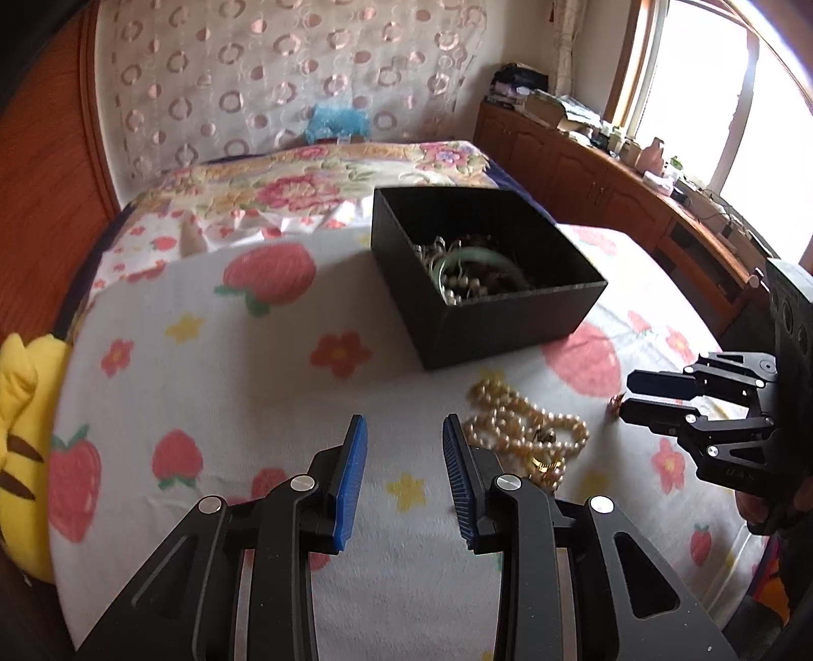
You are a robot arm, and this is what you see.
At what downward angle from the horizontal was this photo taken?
49°
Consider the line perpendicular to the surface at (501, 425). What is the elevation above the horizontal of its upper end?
83°
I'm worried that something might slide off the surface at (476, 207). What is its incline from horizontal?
83°
